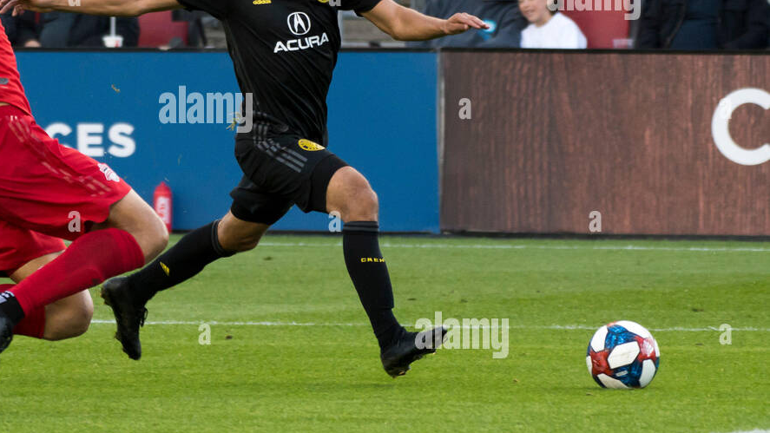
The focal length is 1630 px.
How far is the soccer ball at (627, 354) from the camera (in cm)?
655.9
